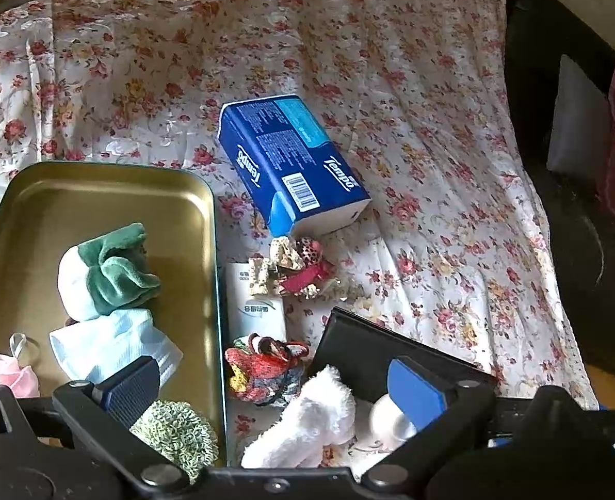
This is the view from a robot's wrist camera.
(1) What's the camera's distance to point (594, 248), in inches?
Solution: 28.8 in.
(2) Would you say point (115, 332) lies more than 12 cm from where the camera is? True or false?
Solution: True.
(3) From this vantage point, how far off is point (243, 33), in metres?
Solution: 0.560 m.
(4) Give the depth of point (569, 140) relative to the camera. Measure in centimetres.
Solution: 89.5 cm.
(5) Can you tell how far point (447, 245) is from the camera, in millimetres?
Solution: 462 mm.
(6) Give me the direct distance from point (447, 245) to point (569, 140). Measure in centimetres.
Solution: 79.5 cm.
